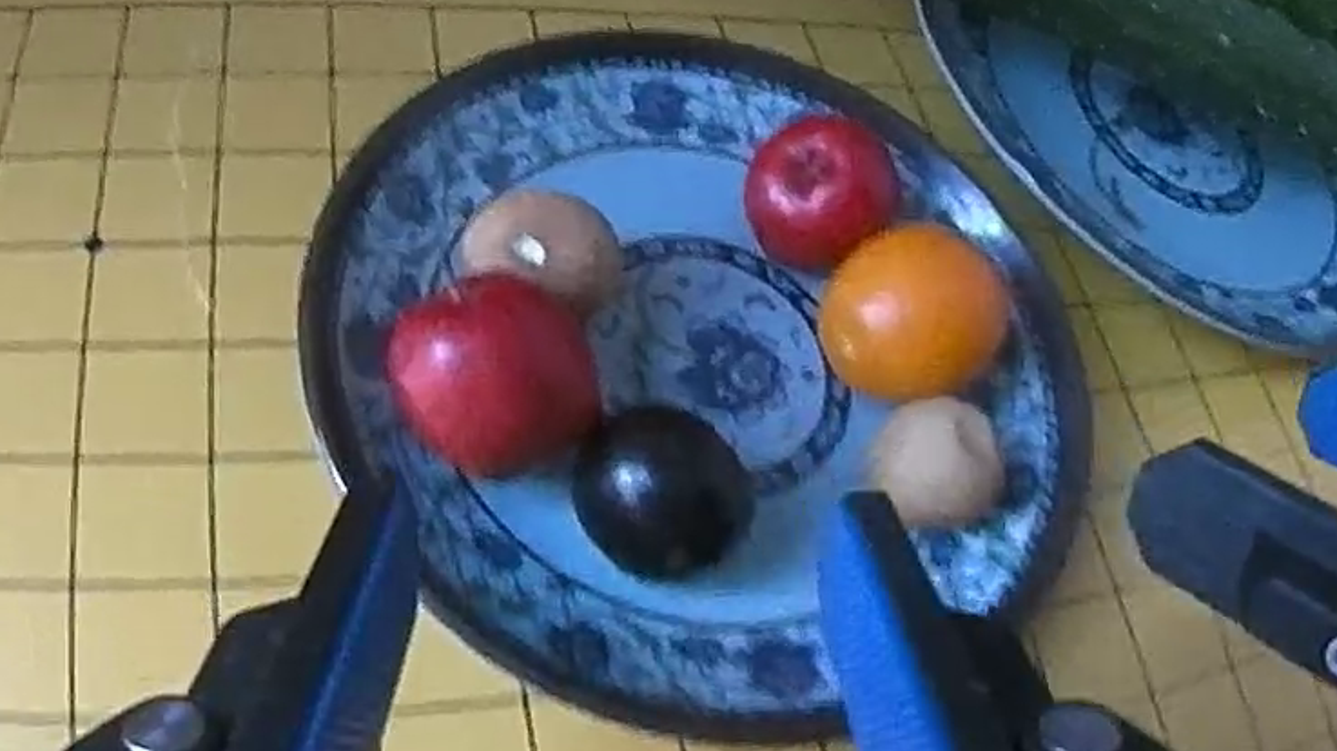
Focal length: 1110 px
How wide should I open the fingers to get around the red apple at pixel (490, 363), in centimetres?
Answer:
Roughly 3.0 cm.
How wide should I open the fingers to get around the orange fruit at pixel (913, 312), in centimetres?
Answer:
Roughly 3.3 cm.
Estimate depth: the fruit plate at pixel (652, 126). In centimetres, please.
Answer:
Roughly 23.5 cm.
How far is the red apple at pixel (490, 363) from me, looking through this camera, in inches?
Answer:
Maybe 6.2 in.
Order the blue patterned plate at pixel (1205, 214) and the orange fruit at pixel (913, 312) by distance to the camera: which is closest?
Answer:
That's the orange fruit.
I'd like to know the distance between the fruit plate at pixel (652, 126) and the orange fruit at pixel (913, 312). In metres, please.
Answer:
That's roughly 0.075 m.
